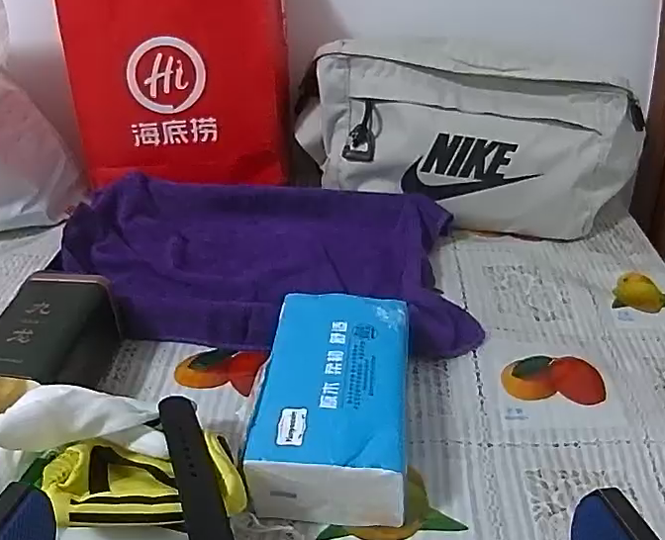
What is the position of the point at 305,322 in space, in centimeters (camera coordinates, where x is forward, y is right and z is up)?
(40.7, -1.8, -3.5)

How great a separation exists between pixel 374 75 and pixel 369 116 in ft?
0.140

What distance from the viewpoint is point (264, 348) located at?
472 millimetres

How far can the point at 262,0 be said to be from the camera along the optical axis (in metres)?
0.563

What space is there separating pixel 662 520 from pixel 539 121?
40.5 centimetres

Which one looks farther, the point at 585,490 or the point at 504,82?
the point at 504,82

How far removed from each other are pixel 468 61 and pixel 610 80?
0.152 meters

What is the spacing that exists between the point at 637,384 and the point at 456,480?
0.181 metres

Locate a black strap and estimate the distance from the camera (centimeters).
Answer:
(204, 494), 28.1 centimeters

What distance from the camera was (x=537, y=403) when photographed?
1.376ft

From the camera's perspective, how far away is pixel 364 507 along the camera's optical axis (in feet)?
1.075

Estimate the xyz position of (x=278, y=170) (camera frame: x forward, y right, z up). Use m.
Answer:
(0.664, -0.059, 0.110)

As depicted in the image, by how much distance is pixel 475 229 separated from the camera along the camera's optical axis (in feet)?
2.065

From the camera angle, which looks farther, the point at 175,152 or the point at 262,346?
the point at 175,152

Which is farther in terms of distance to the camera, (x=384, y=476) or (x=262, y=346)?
(x=262, y=346)

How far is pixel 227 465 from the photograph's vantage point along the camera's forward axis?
11.85 inches

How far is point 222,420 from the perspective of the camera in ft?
1.355

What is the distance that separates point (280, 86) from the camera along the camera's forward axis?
0.641 metres
